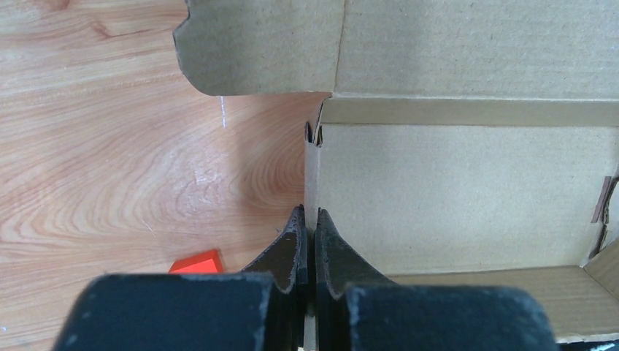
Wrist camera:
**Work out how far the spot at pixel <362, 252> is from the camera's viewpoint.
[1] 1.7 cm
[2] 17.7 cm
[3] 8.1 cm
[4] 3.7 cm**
2

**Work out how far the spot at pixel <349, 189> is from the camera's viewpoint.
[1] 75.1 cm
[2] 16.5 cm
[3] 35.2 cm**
2

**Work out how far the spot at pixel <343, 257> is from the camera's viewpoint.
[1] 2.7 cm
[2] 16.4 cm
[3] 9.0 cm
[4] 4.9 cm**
3

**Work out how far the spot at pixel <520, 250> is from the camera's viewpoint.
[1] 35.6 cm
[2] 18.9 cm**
2

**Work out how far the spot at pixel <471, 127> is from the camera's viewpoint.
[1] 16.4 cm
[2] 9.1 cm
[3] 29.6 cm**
1

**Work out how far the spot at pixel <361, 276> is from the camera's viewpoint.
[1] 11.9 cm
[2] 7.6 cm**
2

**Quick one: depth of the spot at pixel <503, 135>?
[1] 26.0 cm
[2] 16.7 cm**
2

